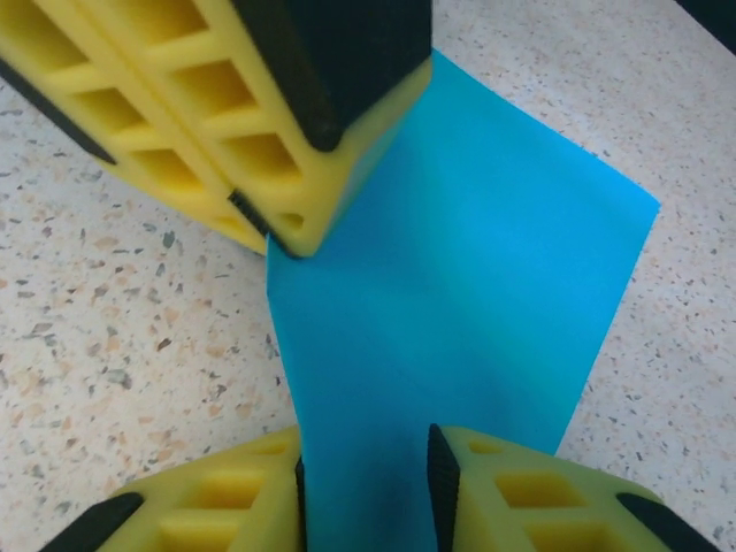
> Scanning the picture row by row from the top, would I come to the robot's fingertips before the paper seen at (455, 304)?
no
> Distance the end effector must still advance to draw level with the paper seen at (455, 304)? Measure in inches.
1.7 in
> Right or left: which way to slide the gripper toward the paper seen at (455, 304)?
right
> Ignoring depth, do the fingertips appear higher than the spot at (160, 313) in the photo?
no
